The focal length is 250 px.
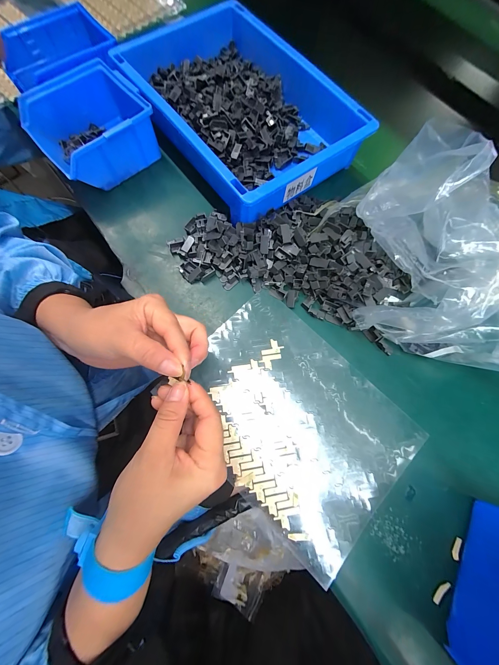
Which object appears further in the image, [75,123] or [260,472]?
[75,123]

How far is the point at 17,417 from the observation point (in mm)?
177

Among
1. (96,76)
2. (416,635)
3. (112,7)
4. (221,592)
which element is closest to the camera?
(416,635)

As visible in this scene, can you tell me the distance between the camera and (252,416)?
270mm

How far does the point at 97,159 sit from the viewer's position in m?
0.292

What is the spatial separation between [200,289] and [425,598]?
0.390 meters

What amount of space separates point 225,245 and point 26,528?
310 millimetres

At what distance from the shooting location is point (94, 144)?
0.912 ft

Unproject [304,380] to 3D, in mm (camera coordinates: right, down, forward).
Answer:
(63, 55, 283)

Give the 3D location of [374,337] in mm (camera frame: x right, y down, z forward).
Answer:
(149, 6, 294)

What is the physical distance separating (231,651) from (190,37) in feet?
3.477

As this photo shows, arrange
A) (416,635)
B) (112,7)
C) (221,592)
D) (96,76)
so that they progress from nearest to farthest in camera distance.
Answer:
(416,635)
(96,76)
(112,7)
(221,592)

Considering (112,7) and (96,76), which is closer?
(96,76)

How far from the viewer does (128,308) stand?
0.666 ft

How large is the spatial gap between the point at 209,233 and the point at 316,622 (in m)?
0.731

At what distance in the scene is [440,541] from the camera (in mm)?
241

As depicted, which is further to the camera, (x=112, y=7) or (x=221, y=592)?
(x=221, y=592)

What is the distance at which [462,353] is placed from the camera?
0.259 meters

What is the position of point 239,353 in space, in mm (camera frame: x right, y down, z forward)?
(-11, 24, 289)

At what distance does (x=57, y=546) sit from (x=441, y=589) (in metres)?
0.336

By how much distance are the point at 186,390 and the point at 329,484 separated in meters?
0.185

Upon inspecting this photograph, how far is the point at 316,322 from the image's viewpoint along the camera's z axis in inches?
12.01

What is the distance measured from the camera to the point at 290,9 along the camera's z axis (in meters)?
0.536
